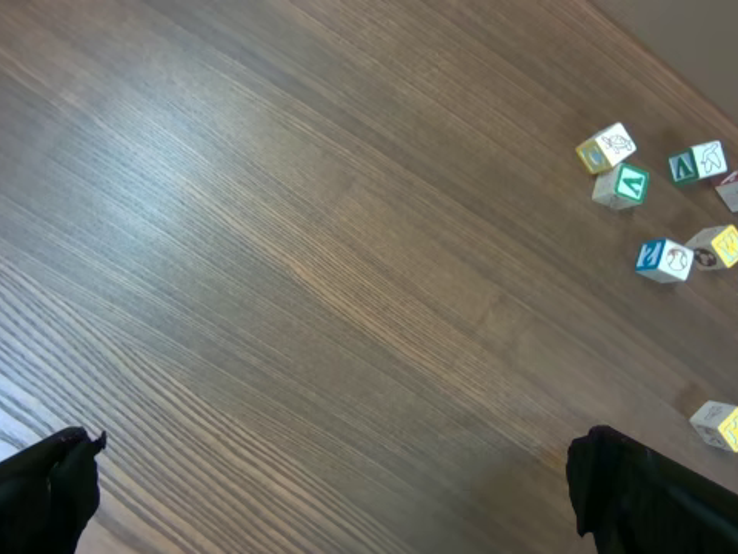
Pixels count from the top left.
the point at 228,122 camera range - 42 cm.
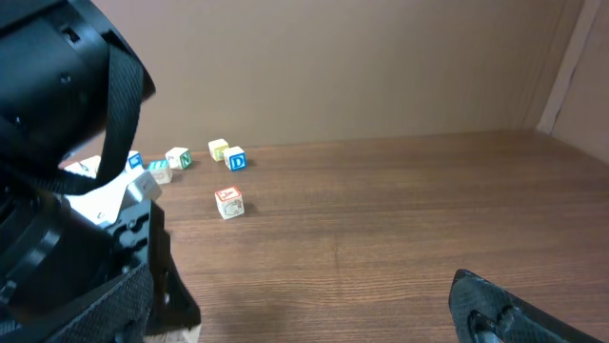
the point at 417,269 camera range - 33 cm.
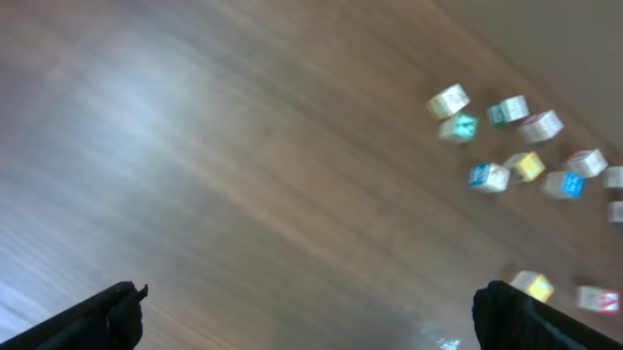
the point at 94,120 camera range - 38 cm.
